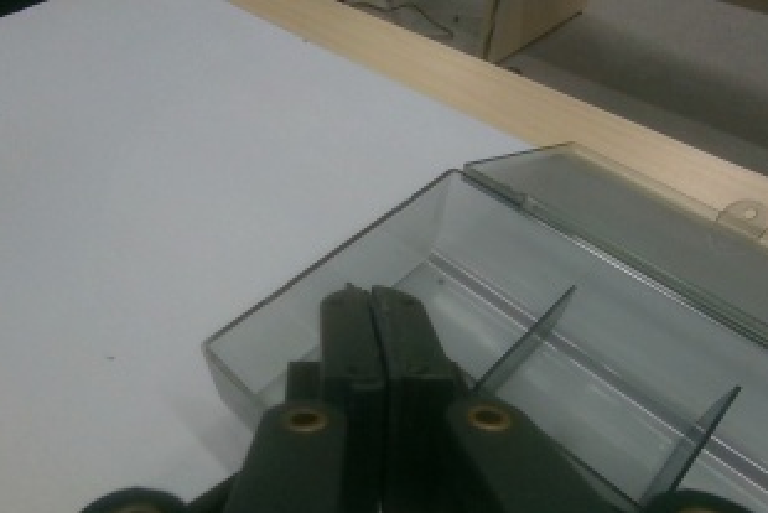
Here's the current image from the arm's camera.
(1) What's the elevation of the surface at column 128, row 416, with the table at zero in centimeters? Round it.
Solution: 0 centimetres
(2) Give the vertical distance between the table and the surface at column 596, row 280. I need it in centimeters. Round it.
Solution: 3 centimetres
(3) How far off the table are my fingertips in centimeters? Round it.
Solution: 9 centimetres
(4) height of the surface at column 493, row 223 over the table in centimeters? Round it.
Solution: 3 centimetres
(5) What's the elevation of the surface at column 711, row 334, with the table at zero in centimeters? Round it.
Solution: 4 centimetres
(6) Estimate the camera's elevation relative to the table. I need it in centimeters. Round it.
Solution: 18 centimetres
